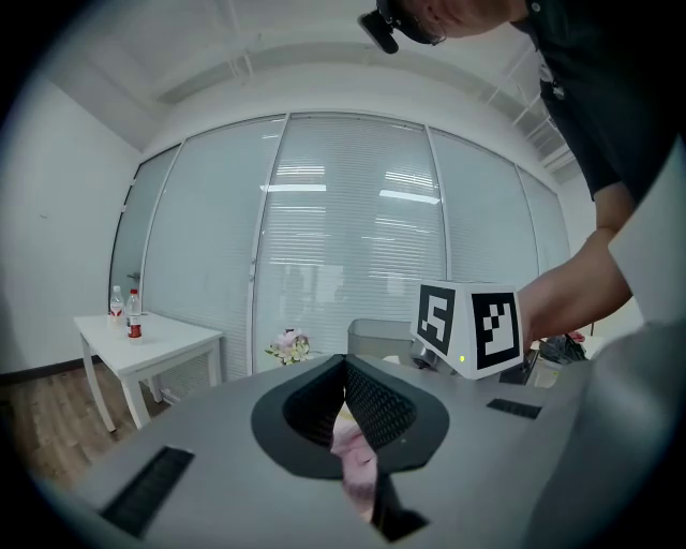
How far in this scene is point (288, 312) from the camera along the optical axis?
2.686 ft

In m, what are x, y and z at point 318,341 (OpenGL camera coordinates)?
(-0.129, -0.338, -0.812)

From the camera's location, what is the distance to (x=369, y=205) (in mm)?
869

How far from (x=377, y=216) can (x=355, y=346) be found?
0.73 meters

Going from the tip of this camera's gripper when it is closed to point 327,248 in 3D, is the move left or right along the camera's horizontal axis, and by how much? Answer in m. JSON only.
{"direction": "left", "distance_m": 0.093}

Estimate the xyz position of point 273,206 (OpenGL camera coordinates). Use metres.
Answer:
(-0.404, 0.410, -0.855)

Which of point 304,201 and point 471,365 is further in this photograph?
point 304,201

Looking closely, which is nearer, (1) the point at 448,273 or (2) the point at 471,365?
(2) the point at 471,365

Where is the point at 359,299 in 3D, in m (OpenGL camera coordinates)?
(0.083, -0.118, -0.831)

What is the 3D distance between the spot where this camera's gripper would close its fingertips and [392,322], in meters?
0.52

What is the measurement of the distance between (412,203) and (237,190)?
3.560 feet

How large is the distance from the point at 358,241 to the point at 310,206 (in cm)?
34.0

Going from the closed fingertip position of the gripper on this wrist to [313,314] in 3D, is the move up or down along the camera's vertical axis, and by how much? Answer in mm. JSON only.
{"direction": "down", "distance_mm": 142}

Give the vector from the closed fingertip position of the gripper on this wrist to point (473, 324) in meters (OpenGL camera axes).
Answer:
(0.075, 0.023, 0.025)

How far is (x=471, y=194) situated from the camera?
35.13 inches

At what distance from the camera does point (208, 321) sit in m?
0.78

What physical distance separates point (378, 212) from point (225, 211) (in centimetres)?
92.9

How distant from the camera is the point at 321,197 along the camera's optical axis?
0.87 meters

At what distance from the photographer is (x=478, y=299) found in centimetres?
8.9

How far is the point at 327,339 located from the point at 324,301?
0.20 m

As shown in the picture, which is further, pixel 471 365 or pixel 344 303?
pixel 344 303

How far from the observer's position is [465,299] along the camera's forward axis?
0.09 m

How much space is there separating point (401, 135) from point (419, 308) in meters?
1.36

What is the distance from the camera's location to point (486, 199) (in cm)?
89.5

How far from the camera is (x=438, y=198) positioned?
88.2cm
